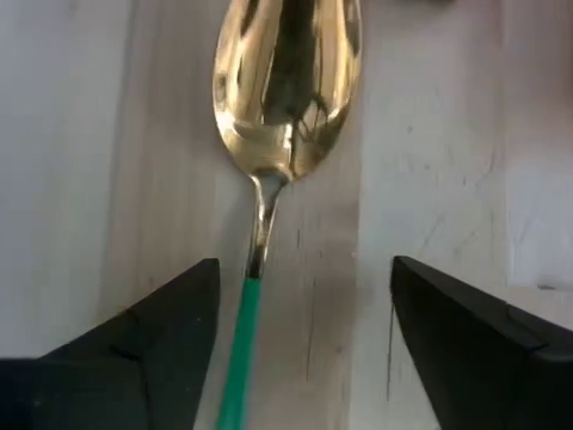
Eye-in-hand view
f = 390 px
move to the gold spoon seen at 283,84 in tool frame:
left 0.9 cm; up 5.1 cm; forward 1.9 cm
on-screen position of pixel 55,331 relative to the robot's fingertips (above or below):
below
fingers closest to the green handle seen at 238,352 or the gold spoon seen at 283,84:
the green handle
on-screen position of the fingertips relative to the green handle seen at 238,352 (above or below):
above
